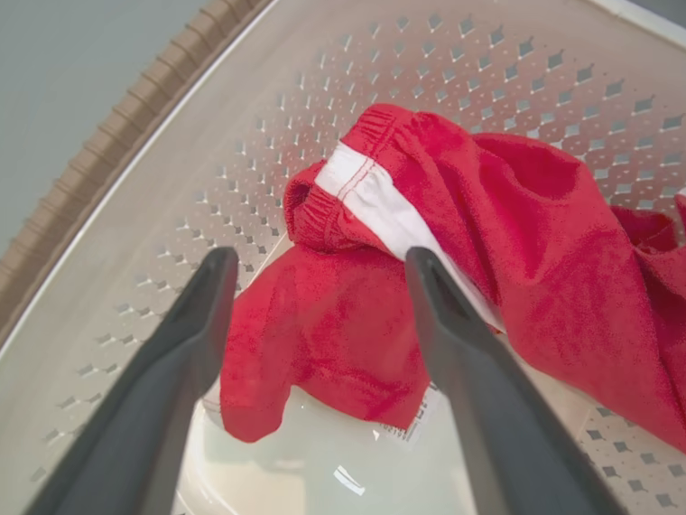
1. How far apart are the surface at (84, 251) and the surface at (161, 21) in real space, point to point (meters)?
They're about 0.243 m apart.
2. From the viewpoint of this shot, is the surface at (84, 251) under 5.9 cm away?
No.
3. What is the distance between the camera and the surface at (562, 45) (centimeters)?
I'd say 16.5 cm.
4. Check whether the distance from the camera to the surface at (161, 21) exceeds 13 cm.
Yes.
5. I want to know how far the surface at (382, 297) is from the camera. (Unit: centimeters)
18.8 cm, roughly.
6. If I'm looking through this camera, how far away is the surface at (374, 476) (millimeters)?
Roughly 246 mm from the viewpoint.
